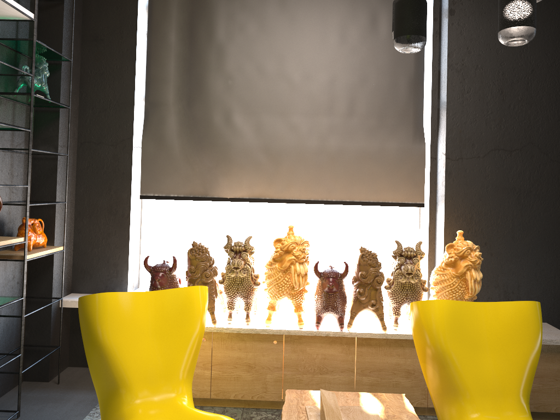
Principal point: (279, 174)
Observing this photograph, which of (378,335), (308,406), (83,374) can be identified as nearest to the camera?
(308,406)

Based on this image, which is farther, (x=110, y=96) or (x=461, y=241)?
(x=110, y=96)

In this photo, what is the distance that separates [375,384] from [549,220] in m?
1.69

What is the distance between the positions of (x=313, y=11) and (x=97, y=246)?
2.47m

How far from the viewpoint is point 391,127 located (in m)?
3.69

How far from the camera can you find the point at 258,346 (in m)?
3.07

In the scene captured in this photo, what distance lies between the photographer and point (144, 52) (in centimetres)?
396

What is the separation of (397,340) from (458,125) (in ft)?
5.10

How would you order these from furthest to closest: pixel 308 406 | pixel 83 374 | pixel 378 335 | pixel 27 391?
1. pixel 83 374
2. pixel 27 391
3. pixel 378 335
4. pixel 308 406

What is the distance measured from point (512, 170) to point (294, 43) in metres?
1.85

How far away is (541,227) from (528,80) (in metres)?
1.05

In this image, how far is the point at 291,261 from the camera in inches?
117

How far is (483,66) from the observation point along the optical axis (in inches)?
136

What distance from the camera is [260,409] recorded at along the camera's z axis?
3065 mm

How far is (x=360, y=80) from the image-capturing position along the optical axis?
3.71 m

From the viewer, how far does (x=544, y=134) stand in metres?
3.44

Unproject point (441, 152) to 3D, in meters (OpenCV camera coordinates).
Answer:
(1.19, -0.17, 3.55)

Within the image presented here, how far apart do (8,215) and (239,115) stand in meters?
1.73

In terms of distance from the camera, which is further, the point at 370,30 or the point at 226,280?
the point at 370,30

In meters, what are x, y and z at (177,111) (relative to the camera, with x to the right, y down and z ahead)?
(-0.80, -0.49, 3.75)

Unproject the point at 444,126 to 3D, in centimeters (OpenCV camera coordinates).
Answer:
(119, -35, 349)

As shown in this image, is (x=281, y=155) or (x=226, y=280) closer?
(x=226, y=280)

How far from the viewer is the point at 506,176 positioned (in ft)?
11.3
